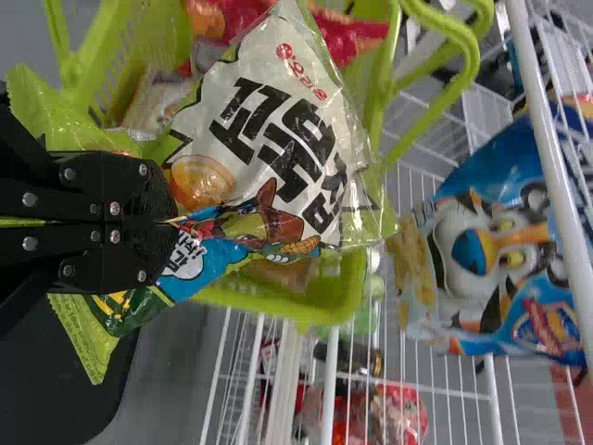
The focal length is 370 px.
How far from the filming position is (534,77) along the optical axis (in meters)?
0.262

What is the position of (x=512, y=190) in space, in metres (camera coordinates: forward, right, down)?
(0.391, 0.229, -0.032)

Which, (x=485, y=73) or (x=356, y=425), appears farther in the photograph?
(x=485, y=73)

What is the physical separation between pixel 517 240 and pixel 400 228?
0.148 meters

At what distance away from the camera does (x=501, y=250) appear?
0.380m

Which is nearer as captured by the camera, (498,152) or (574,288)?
(574,288)

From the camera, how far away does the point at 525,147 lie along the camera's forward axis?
0.387 meters

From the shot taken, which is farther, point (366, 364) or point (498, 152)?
point (366, 364)

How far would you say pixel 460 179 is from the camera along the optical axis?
0.451 meters

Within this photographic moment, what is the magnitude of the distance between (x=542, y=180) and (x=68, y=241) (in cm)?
41.9

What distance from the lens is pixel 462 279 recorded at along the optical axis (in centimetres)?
40.1

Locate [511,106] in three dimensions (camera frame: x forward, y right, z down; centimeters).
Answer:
(200.6, 117.0, -63.5)

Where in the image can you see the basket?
(277, 303)

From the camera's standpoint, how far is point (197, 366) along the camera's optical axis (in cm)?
84.5

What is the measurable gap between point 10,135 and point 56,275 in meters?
0.041

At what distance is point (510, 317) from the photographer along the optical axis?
1.175 feet

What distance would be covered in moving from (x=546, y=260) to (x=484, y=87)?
2.029 meters

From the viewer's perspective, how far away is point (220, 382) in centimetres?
86.5
